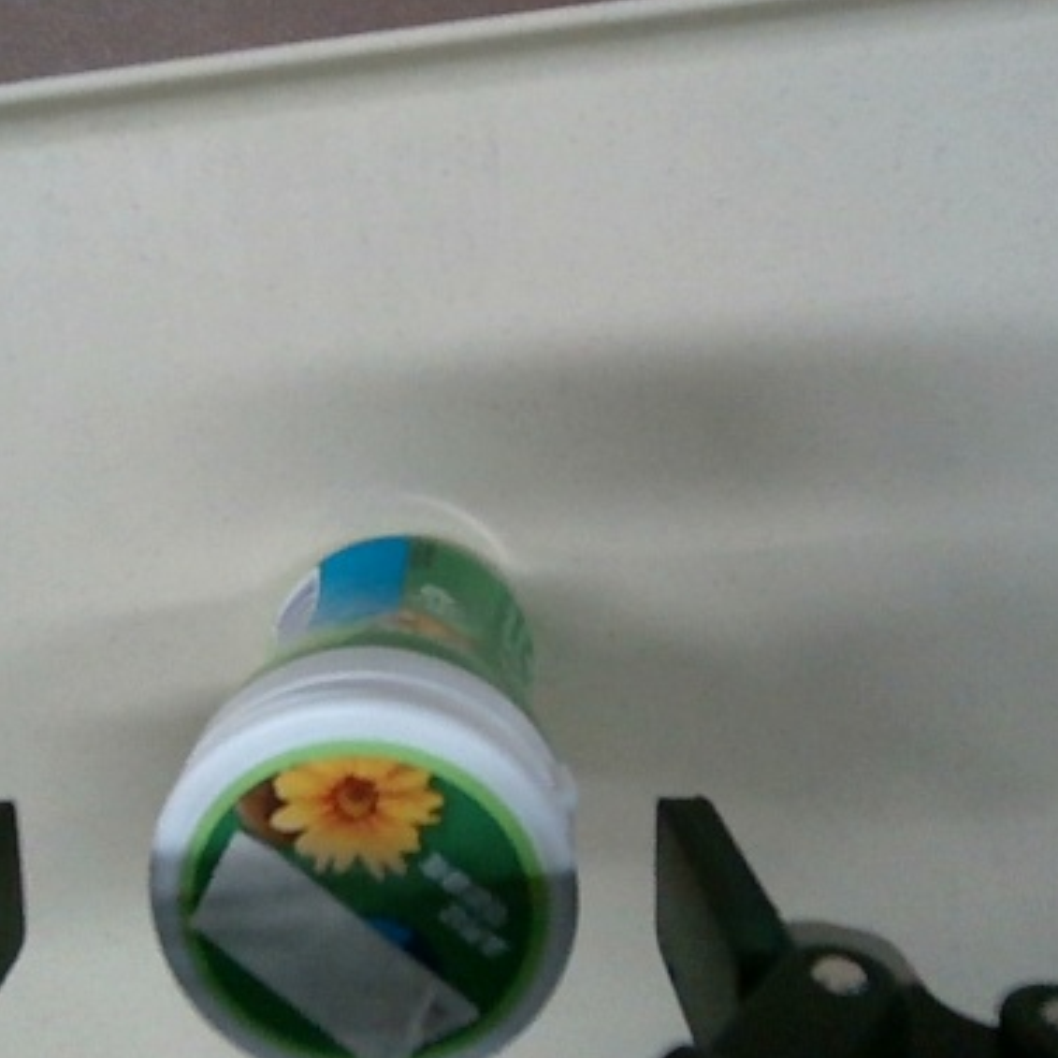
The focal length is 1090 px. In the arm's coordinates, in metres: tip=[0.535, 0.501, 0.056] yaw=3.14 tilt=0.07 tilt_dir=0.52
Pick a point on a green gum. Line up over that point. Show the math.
Green gum: pixel (366, 885)
Where the gripper would land: (343, 808)
Offset right in the image: about 0.005 m
Offset up in the image: about 0.001 m
Image right, in the arm's axes = (cos(yaw), sin(yaw)) = (cos(3.14), sin(3.14)) = (-1.000, 0.002)
Image up, in the arm's axes = (-sin(yaw), cos(yaw)) = (-0.002, -1.000)
Move = offset right * image right + offset up * image up = 0.005 * (-1.000, 0.002) + 0.001 * (-0.002, -1.000) = (-0.005, -0.001) m
Goal = tip + move = (0.535, 0.501) + (-0.005, -0.001) = (0.530, 0.500) m
Distance to move = sqrt((-0.005)^2 + (-0.001)^2) = 0.005 m
Already lined up (within 0.02 m)? 0.005 < 0.02, so yes
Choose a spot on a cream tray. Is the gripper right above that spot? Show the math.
Cream tray: pixel (905, 324)
Where the gripper would land: (343, 808)
Offset right in the image: about 0.100 m
Offset up in the image: about 0.063 m
Image right, in the arm's axes = (cos(yaw), sin(yaw)) = (cos(3.14), sin(3.14)) = (-1.000, 0.002)
Image up, in the arm's axes = (-sin(yaw), cos(yaw)) = (-0.002, -1.000)
Move = offset right * image right + offset up * image up = 0.100 * (-1.000, 0.002) + 0.063 * (-0.002, -1.000) = (-0.100, -0.063) m
Goal = tip + move = (0.535, 0.501) + (-0.100, -0.063) = (0.435, 0.438) m
Distance to move = sqrt((-0.100)^2 + (-0.063)^2) = 0.118 m
Lined up (within 0.02 m)? 0.118 >= 0.02, so no
